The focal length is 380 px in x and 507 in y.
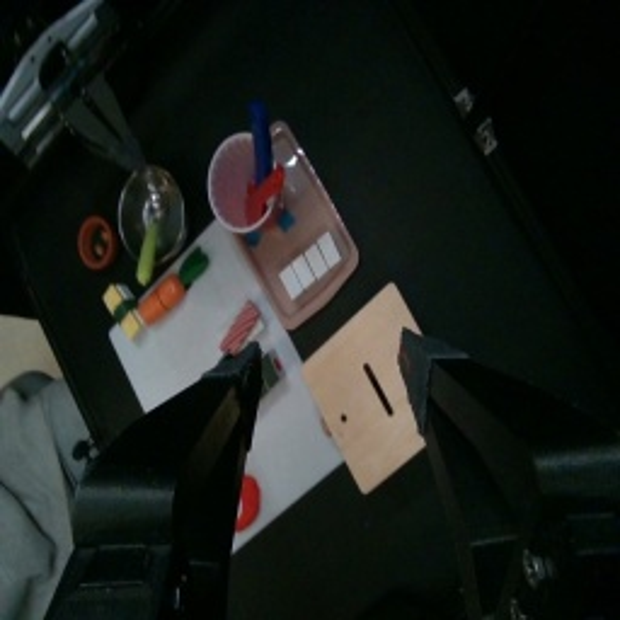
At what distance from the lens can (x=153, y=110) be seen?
64.9 cm

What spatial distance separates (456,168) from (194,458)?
551 mm

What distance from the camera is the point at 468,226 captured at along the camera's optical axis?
54.6cm

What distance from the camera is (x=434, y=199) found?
1.821ft

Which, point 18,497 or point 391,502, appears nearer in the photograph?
point 391,502

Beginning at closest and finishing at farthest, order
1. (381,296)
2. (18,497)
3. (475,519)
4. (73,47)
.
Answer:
1. (475,519)
2. (73,47)
3. (381,296)
4. (18,497)

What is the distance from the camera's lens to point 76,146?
0.684m

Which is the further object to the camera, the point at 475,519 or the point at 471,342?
the point at 471,342

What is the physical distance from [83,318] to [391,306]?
0.561m

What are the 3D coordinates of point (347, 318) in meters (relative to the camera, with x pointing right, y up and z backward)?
(0.054, -0.011, -0.588)

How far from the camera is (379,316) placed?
18.64 inches

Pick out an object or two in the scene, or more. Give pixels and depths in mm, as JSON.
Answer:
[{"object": "cup", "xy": [253, 185], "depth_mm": 556}]

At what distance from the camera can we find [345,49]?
57.8 cm

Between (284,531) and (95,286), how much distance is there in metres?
0.464

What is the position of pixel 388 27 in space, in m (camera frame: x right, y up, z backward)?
(0.114, 0.315, -0.563)

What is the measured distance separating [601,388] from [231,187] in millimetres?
554

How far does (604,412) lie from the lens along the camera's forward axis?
51.2 cm

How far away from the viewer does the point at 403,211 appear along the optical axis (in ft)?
1.854
